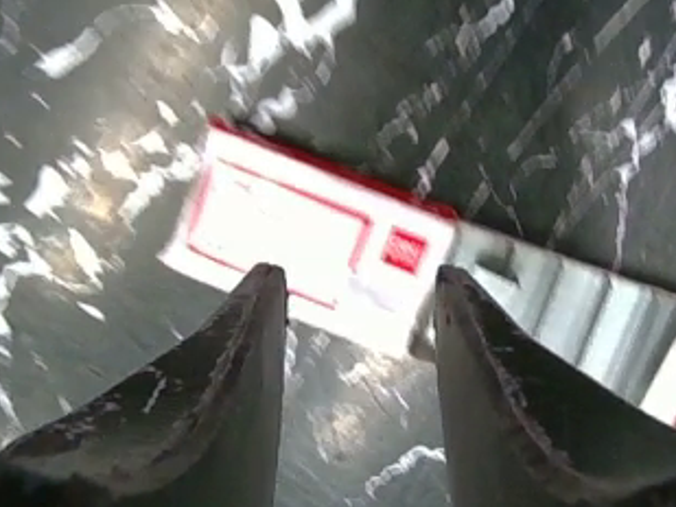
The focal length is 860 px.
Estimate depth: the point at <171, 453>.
7.4 centimeters.
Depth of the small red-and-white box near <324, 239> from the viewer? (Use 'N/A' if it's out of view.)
21.8 centimeters.
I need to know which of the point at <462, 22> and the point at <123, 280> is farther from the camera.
The point at <123, 280>.
